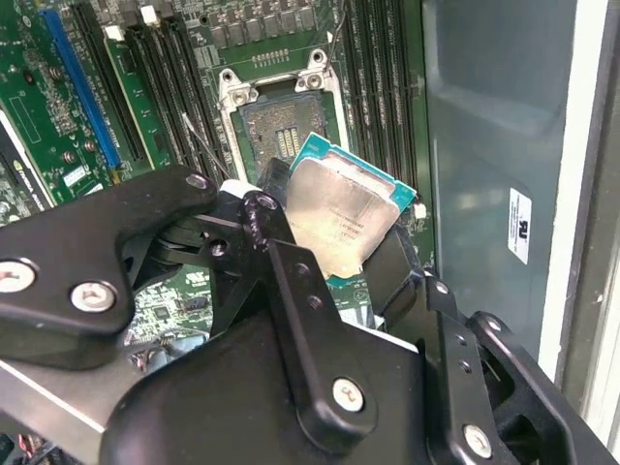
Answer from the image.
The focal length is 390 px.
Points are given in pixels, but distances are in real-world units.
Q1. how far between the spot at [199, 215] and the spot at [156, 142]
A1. About 15.2 cm.

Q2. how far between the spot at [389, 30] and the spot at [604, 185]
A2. About 16.1 cm.

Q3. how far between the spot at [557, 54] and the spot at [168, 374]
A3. About 13.9 cm.

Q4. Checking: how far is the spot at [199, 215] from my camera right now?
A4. I'd say 10.4 cm.

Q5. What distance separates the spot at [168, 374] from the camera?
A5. 6.2 cm or so.

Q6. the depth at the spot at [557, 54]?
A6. The depth is 11.8 cm.

